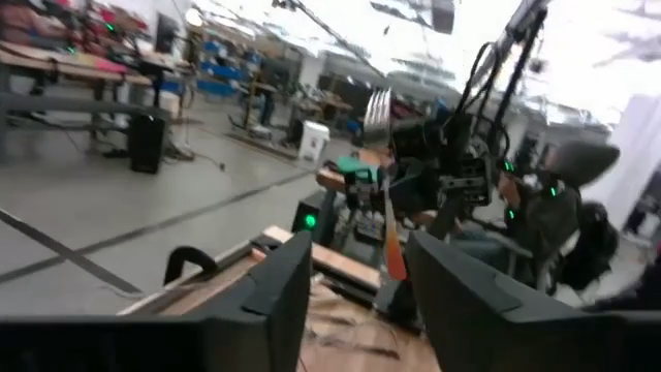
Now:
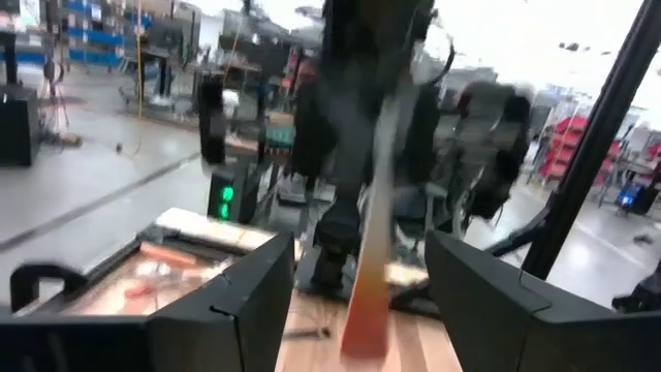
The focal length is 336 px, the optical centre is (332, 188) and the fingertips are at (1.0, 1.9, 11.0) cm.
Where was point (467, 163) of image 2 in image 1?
[551, 224]
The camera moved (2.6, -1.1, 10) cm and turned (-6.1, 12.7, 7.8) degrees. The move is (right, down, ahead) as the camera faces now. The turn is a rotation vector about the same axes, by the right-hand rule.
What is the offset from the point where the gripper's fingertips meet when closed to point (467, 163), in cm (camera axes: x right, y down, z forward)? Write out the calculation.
Match in image 1: (551, 224)
Lens distortion: small, but the shift is too small to rely on once the turn is undone
Depth by eye ≈ 21.0 cm
Right of the camera = (x - centre x) * depth / focal length = (467 - 332) * 21.0 / 336 = 8.4 cm
Down from the camera = (y - centre y) * depth / focal length = (163 - 188) * 21.0 / 336 = -1.6 cm
Offset = (right, down, depth) - fingertips = (8.4, -1.6, 21.0) - (1.0, 1.9, 11.0) = (7.4, -3.5, 10.0) cm
Would the fingertips close on that exact spot? no
